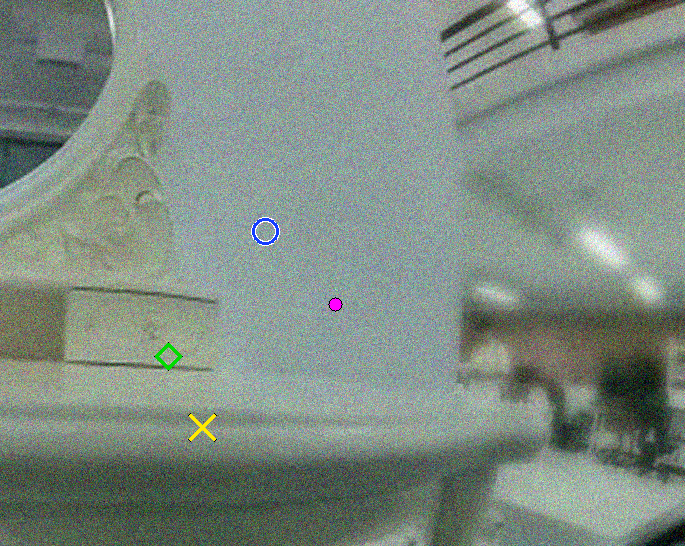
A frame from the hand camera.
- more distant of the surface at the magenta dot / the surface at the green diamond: surface at the magenta dot
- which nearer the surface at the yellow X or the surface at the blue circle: surface at the yellow X
